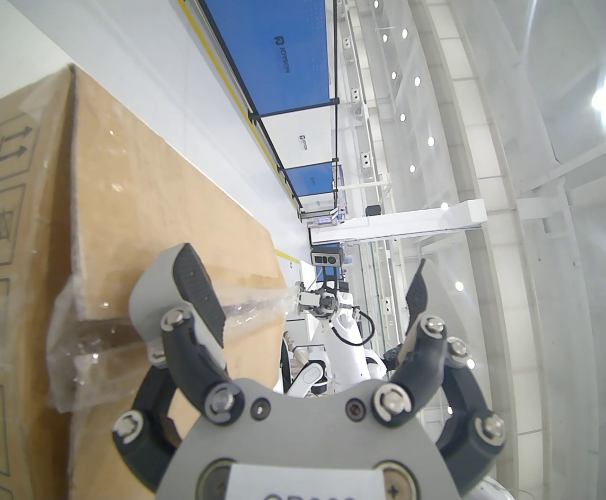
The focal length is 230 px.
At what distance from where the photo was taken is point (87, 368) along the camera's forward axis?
8.0cm

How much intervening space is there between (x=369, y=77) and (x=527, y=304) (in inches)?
283.12

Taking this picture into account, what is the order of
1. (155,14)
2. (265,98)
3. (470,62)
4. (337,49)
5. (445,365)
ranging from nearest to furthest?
1. (445,365)
2. (155,14)
3. (337,49)
4. (265,98)
5. (470,62)

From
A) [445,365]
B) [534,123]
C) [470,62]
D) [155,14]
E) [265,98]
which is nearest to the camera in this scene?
[445,365]

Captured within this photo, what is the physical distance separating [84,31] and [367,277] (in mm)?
7254

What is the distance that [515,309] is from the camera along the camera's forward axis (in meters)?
3.985

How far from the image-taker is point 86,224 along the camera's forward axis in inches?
3.46

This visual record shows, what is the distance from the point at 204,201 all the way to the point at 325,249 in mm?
315

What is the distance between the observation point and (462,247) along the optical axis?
5.080 metres

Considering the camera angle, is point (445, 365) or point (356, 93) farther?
point (356, 93)

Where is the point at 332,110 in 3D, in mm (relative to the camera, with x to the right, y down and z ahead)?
(285, -1705, 2724)

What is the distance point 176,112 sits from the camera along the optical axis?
138.4 centimetres

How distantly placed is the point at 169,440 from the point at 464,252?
19.950ft

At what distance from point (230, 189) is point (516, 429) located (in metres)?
6.490

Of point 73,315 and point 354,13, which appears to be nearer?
point 73,315

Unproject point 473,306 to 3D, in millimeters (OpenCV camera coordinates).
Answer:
(3628, 1243, 4877)

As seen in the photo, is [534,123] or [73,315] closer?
[73,315]

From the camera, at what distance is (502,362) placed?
13.881 ft

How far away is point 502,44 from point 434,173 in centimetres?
267.8

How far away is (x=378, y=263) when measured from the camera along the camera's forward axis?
7.139 m

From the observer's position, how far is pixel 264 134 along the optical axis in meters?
3.136

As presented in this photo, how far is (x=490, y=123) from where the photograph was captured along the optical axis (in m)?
4.279

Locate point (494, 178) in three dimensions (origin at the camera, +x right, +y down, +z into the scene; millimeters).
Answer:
(3562, -1370, 4178)
